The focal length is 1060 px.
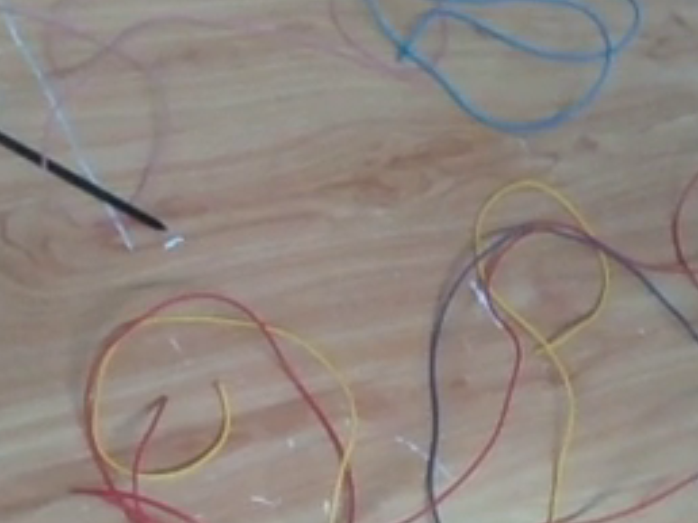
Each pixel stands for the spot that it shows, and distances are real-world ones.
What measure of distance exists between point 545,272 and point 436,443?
12.1 centimetres

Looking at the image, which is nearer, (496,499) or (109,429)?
(109,429)

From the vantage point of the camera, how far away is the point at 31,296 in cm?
40.7

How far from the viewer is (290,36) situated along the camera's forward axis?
21.05 inches

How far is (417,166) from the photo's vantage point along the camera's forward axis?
21.02 inches

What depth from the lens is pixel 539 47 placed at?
2.028 feet

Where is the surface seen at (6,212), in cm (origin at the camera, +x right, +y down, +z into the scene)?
(-13.7, -2.0, 41.9)

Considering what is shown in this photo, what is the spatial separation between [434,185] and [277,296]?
115 millimetres

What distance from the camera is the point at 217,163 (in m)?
0.479

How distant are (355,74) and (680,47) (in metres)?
0.242

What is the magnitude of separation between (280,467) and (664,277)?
0.856 feet

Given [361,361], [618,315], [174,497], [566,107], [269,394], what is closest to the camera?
[174,497]

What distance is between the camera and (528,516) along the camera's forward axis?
470mm

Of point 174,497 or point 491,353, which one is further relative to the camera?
point 491,353

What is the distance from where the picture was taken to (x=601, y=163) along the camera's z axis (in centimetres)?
59.9

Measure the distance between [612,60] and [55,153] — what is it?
34.4 cm

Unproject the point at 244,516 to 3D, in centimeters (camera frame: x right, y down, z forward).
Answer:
(-4.1, 10.0, 40.6)

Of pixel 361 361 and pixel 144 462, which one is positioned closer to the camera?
pixel 144 462

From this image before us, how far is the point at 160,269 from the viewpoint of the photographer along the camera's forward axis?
0.440 meters

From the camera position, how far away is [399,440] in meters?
0.456

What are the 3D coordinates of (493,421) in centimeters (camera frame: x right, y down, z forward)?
(6.5, 7.3, 48.5)

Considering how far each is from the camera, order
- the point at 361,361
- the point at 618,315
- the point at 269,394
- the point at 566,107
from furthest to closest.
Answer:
the point at 566,107 → the point at 618,315 → the point at 361,361 → the point at 269,394

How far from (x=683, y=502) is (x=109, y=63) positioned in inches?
13.34
